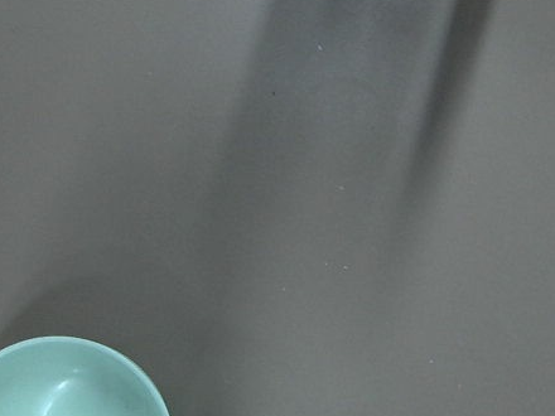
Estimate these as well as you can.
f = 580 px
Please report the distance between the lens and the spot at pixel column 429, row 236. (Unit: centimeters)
39.4 centimeters
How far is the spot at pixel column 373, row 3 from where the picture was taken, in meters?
0.409 meters
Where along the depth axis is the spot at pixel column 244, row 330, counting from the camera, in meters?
0.384 meters
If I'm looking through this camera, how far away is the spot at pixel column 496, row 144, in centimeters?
40.1 centimeters
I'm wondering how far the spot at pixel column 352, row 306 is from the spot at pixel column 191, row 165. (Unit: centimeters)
14.4 centimeters
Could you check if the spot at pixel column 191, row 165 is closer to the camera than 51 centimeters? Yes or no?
yes
